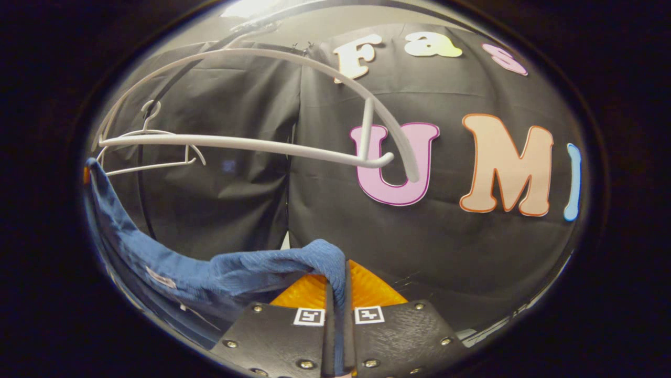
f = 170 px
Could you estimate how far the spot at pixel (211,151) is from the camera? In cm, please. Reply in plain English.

From the viewpoint of this photo, the spot at pixel (211,151) is 53.3 centimeters away.

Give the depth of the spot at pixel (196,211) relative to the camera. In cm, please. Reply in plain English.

Along the camera's viewing axis, the spot at pixel (196,211) is 50.0 centimeters out.

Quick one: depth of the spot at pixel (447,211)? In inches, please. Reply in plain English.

In camera coordinates, the spot at pixel (447,211) has a depth of 16.2 inches.

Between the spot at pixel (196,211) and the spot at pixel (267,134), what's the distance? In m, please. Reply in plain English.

Going straight from the spot at pixel (196,211) to the spot at pixel (267,134) covers 0.502 meters.

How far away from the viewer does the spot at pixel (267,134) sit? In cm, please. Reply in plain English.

Seen from the camera, the spot at pixel (267,134) lies at a depth of 68.8 centimeters.

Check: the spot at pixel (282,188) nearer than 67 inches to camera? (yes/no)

yes

